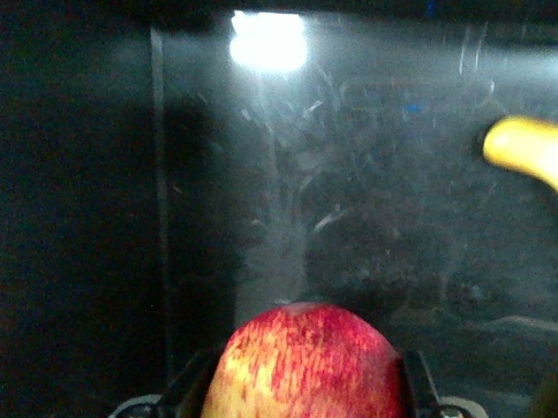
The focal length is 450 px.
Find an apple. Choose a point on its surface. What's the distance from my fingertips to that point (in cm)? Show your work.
Where the fingertips would meet: at (308, 385), depth ≈ 16.4 cm
Apple: at (307, 395), depth ≈ 11.8 cm
Ahead = object depth - fingertip depth = 11.8 - 16.4 = -4.6 cm
Right of the fingertips ≈ 0.2 cm
Down from the fingertips ≈ -1.5 cm
Straight-line distance = √(ahead² + right² + down²) = √((-4.6)² + 0.2² + (-1.5)²) = 4.8 cm
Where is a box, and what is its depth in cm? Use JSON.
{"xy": [379, 200], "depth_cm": 19.1}
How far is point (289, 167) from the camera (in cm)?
19.4
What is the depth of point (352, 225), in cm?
19.6
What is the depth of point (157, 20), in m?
0.188
